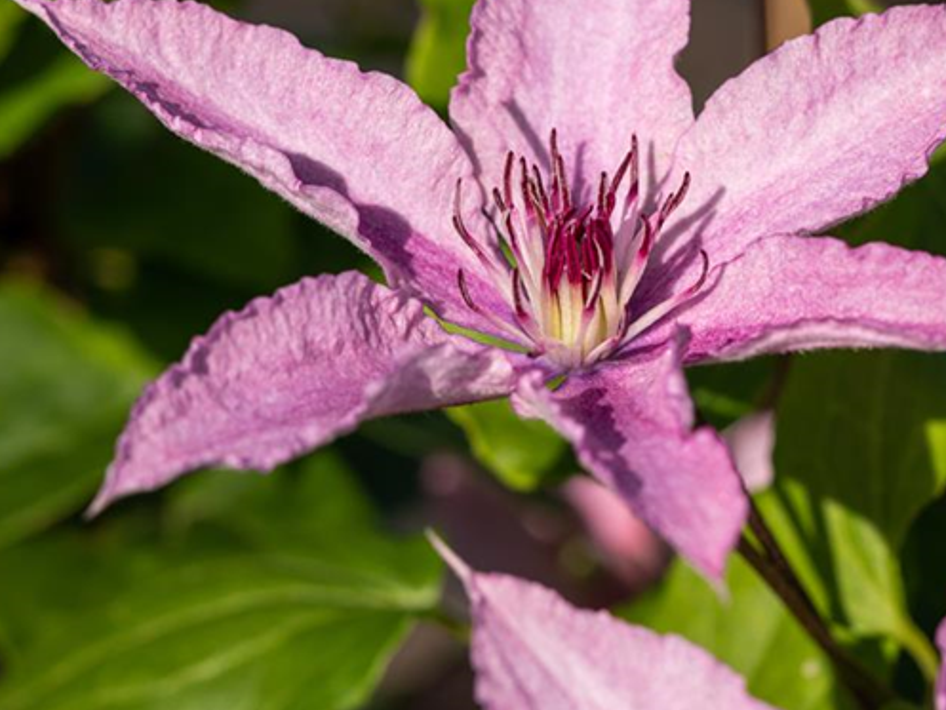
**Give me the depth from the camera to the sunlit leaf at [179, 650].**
386 millimetres

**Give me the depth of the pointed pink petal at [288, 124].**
320 millimetres

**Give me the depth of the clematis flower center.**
325 millimetres

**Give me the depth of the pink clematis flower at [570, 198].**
337 millimetres

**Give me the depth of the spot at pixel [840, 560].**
364 millimetres

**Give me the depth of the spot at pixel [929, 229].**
368 millimetres

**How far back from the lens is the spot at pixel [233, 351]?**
295 millimetres

